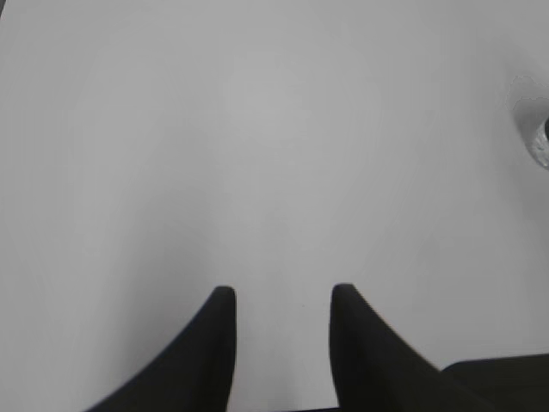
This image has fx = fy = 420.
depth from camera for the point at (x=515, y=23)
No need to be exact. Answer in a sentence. The depth is 509 millimeters.
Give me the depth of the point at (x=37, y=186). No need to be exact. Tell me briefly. 393 millimeters.
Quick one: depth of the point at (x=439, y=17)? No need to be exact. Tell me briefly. Looks like 510 millimeters.
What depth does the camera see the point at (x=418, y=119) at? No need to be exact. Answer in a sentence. I'd say 441 millimeters.
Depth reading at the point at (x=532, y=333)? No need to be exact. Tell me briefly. 348 millimeters from the camera.
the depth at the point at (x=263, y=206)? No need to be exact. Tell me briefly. About 391 millimeters from the camera.
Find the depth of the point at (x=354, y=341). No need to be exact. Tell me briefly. 92 millimeters from the camera.
